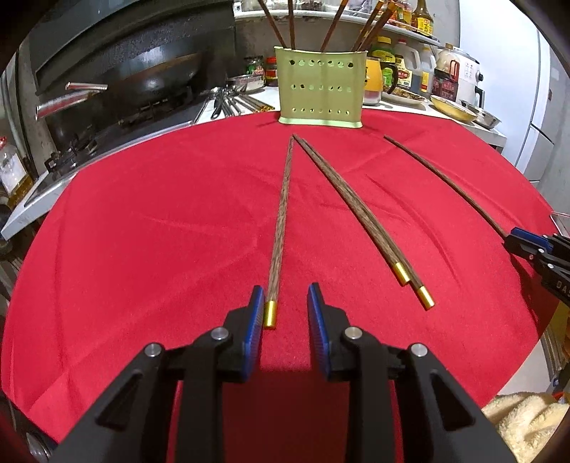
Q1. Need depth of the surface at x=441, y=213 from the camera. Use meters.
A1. approximately 0.176 m

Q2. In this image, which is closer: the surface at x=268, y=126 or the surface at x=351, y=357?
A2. the surface at x=351, y=357

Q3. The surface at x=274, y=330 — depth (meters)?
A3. approximately 0.118 m

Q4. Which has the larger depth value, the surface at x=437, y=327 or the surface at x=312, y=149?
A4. the surface at x=312, y=149

